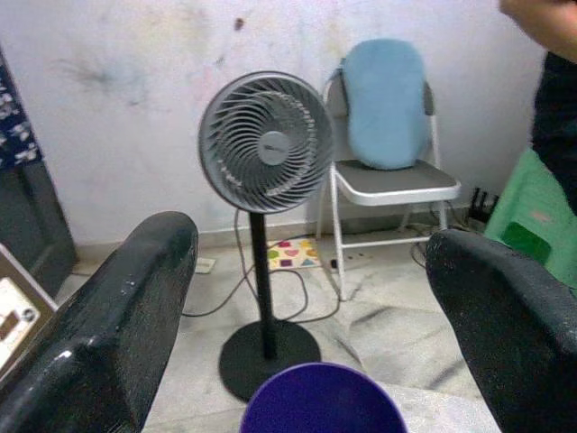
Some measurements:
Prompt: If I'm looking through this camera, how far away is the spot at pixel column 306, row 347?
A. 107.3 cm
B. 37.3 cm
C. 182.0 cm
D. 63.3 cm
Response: A

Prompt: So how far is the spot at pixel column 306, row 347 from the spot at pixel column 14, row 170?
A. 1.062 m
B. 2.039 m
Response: A

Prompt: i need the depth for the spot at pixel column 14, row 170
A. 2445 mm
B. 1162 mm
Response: B

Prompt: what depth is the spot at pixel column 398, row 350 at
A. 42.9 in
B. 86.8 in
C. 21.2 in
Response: A

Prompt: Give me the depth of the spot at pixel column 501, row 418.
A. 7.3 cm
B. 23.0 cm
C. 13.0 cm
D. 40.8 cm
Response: A

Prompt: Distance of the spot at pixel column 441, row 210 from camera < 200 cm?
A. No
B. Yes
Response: B

